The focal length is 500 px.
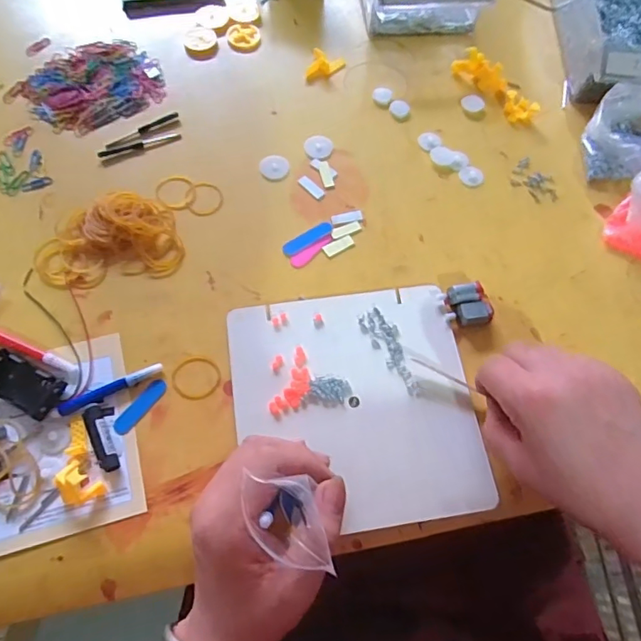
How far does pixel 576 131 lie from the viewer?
50.0cm

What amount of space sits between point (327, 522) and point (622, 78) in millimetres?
485

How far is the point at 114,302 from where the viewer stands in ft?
1.341

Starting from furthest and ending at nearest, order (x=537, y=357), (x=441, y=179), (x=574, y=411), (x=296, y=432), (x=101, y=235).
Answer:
1. (x=441, y=179)
2. (x=101, y=235)
3. (x=296, y=432)
4. (x=537, y=357)
5. (x=574, y=411)

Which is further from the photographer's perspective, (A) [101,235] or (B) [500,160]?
(B) [500,160]

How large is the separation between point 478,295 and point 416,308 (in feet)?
0.167

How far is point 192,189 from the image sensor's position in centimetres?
45.5

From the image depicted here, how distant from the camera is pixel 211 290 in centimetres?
41.6

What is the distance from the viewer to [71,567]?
13.04 inches

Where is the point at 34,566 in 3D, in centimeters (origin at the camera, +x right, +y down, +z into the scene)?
(-18.7, 16.1, 32.7)

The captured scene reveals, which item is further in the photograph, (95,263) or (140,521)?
(95,263)

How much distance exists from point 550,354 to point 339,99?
332 mm

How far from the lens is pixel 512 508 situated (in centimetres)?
35.7

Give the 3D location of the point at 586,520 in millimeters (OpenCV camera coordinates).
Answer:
(150, 113, 281)

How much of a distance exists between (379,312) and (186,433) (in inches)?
6.96

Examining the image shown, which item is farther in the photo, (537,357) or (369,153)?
(369,153)

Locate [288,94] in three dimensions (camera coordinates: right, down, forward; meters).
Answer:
(-0.032, -0.230, 0.509)

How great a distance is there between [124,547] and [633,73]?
23.24 inches

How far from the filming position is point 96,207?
42.4 centimetres

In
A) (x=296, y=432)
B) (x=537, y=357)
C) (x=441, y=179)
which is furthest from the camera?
(x=441, y=179)

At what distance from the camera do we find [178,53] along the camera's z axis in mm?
523

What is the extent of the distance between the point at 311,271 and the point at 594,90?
0.350 m

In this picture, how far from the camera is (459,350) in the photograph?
0.403 metres
